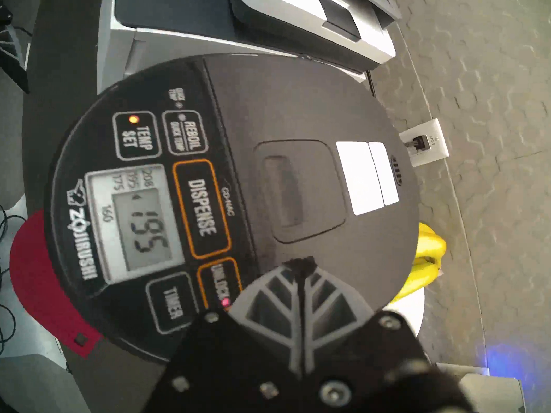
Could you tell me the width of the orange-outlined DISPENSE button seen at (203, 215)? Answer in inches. 0.7 inches
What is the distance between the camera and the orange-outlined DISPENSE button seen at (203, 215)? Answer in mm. Somewhere near 112 millimetres.
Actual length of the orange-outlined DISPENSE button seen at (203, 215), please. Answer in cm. Around 4.5 centimetres, longest side.
